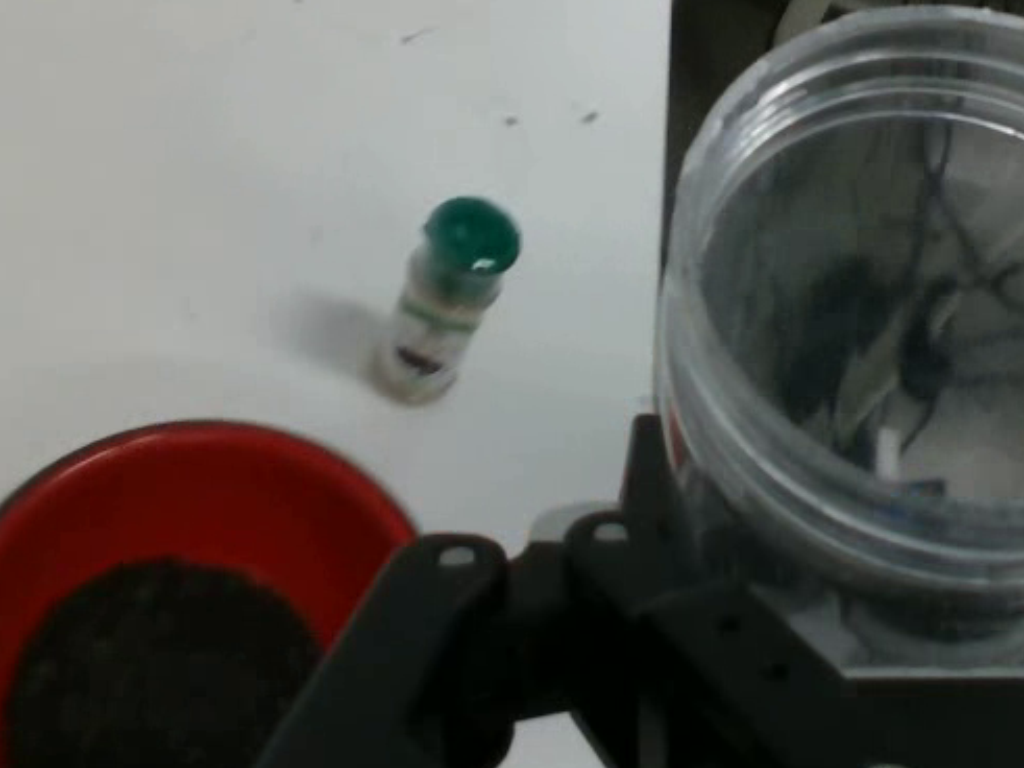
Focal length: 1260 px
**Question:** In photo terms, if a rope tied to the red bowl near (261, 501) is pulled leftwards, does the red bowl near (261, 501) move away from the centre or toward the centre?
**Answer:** away from the centre

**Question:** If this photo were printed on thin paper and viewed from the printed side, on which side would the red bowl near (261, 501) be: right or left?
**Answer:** left

